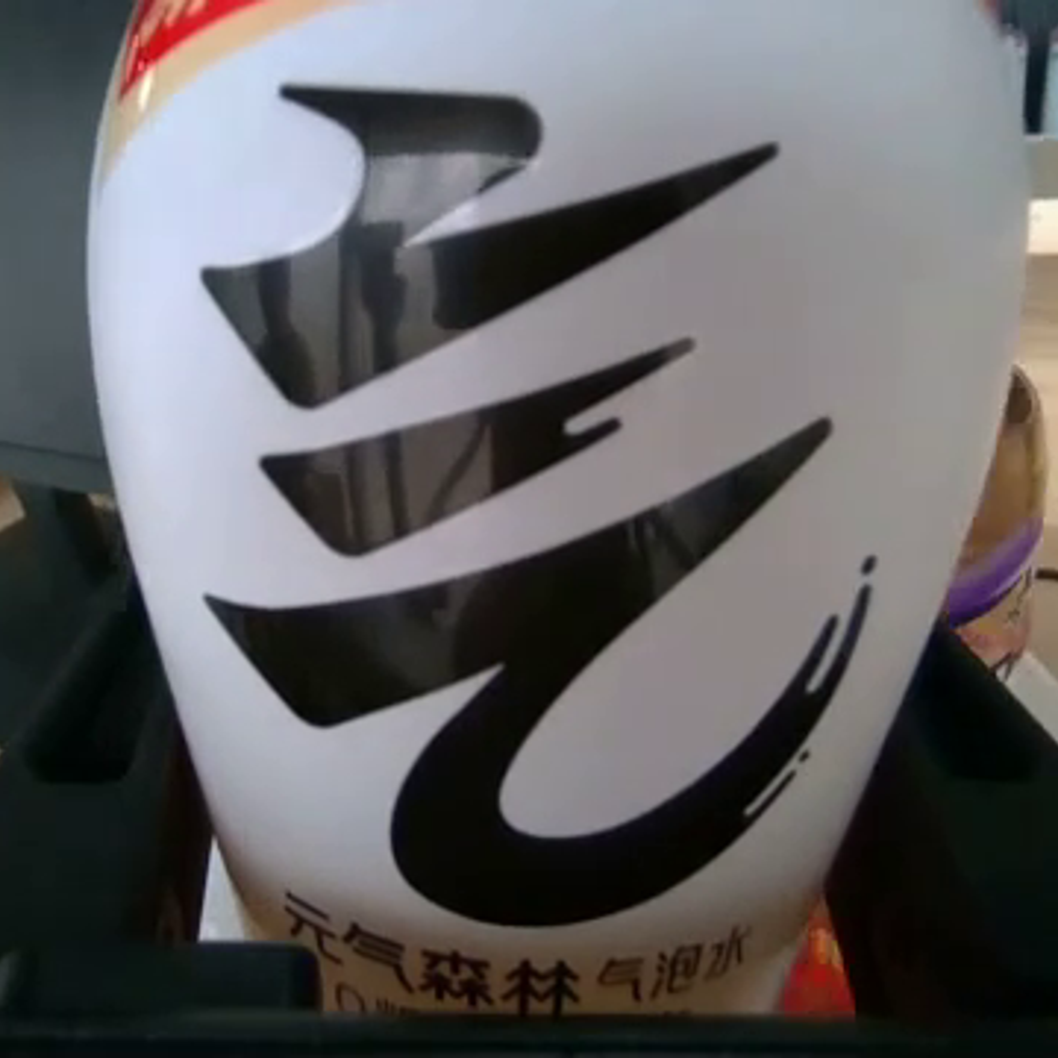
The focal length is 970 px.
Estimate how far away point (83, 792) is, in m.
0.077
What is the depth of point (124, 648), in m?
0.093
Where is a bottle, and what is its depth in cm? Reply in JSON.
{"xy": [553, 327], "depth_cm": 5.4}
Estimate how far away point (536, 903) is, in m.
0.073
